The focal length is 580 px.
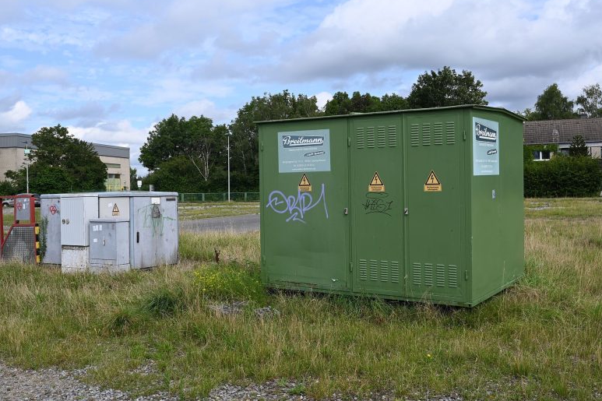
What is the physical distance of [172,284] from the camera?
26.4ft

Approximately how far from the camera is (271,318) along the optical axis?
6790 mm

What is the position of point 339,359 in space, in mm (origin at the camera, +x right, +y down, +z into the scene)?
(355, 1446, 5264)

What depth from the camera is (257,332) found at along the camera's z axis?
19.5 feet

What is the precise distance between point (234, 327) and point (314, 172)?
237cm

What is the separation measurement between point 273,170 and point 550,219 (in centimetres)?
1646

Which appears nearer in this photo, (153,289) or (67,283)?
(153,289)

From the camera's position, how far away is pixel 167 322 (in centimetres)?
669

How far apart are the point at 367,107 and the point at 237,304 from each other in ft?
224

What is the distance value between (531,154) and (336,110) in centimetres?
2493

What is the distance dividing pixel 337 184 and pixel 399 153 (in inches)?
35.6

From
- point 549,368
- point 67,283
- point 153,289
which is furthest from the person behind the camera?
point 67,283

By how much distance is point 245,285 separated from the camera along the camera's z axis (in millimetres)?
7913

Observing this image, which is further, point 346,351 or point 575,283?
point 575,283

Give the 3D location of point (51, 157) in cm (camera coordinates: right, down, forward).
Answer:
(-2843, -487, 6591)

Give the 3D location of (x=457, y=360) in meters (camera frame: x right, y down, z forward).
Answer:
(1.42, 1.45, 5.26)

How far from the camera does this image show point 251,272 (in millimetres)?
9042

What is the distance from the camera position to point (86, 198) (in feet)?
35.0

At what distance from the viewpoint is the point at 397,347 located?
5610mm

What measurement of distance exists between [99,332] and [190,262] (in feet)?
16.7

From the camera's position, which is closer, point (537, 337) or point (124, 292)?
point (537, 337)

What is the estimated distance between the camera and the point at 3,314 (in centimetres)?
735

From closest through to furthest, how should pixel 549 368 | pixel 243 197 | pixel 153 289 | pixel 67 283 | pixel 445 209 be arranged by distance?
1. pixel 549 368
2. pixel 445 209
3. pixel 153 289
4. pixel 67 283
5. pixel 243 197
